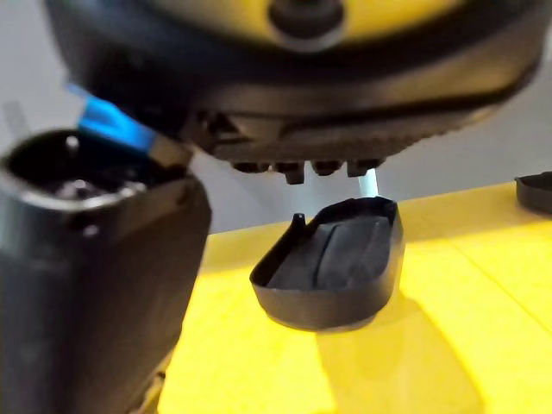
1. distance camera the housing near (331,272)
about 281 mm
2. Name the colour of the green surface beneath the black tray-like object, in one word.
Yellow
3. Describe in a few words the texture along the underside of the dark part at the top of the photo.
Bumpy, with small protruding nubs
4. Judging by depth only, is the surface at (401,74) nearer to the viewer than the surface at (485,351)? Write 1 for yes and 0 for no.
1
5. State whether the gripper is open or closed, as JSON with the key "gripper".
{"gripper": "open"}
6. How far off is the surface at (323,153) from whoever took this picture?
about 65 mm
